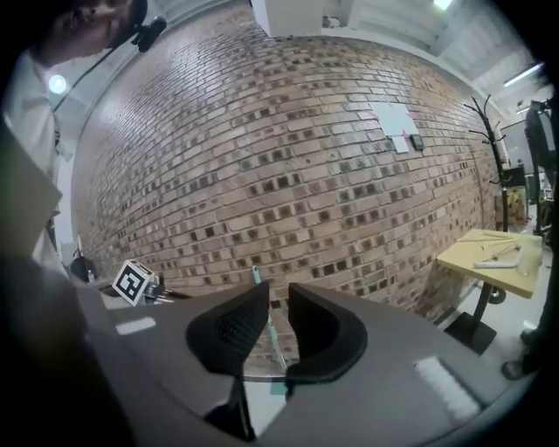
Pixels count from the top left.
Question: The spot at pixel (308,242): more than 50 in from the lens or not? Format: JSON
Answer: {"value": false}

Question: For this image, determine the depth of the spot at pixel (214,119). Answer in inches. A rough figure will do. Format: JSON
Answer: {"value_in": 22}

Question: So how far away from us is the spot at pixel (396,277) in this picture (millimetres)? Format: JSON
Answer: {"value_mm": 520}

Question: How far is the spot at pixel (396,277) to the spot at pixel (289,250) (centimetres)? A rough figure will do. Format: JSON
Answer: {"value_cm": 59}

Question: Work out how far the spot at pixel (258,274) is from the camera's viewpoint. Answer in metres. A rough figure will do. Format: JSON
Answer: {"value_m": 0.57}

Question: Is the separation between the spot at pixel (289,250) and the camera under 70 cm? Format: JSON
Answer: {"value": true}

